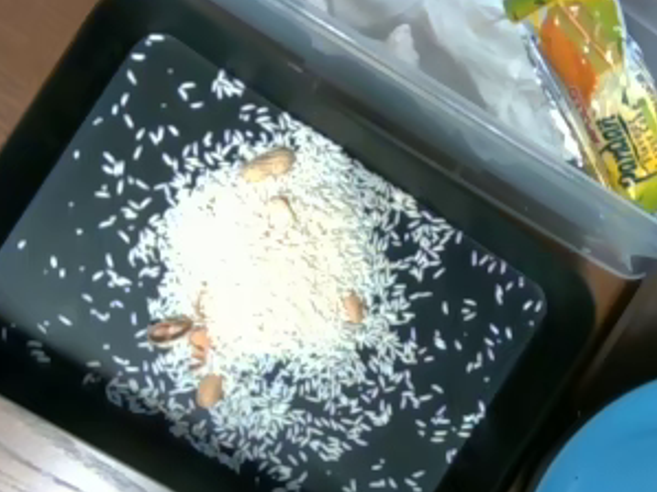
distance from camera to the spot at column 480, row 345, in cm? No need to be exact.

37

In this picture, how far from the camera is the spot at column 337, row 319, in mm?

365

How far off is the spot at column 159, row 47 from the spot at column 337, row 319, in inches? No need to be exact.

6

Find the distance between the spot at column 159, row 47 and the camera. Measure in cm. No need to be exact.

36

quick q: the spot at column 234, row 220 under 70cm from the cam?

yes

